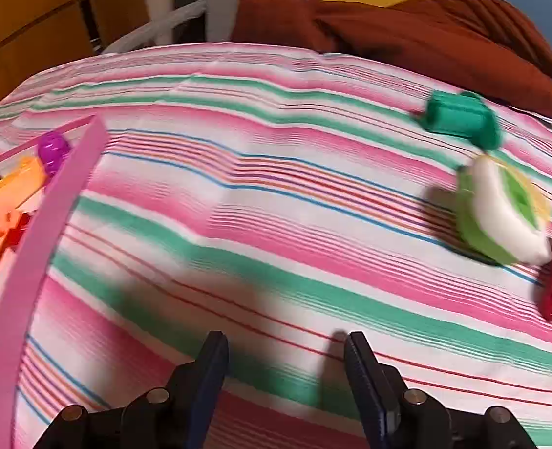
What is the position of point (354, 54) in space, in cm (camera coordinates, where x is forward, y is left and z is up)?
(33.5, -9.8, 22.3)

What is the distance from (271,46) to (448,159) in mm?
272

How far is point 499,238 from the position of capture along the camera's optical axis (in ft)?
0.398

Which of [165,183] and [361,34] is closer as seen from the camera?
[165,183]

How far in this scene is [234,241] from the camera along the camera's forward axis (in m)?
0.163

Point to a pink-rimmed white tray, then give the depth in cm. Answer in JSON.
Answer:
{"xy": [48, 230], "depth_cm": 15.9}

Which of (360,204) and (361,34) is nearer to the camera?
(360,204)

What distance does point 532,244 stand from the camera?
0.120m

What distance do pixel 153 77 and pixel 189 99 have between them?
4.29 inches

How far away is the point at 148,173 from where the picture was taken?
0.201 m

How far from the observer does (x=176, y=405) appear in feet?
0.226

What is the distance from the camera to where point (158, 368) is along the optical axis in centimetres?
12.1

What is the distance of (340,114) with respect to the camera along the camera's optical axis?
235 mm

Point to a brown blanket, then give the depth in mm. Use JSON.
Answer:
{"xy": [414, 39], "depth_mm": 281}

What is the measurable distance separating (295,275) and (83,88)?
0.441 metres

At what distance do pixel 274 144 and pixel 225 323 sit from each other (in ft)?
0.439

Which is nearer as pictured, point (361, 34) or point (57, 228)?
point (57, 228)

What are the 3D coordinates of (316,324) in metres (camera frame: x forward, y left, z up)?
(0.130, -0.019, -0.045)

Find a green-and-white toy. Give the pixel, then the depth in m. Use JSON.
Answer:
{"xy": [500, 215], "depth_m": 0.117}

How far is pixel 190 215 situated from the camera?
179 mm
